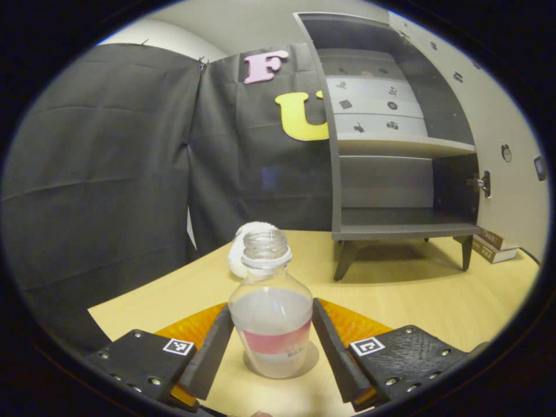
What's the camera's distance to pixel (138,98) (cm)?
56.9 cm, roughly.

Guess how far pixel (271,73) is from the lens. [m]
That's 0.805 m.

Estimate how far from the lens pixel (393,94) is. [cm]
It's roughly 47.6 cm from the lens.

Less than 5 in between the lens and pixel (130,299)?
No

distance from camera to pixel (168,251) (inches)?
About 32.0 in.

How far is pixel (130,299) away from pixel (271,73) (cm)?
Around 129.0 cm, point to point.

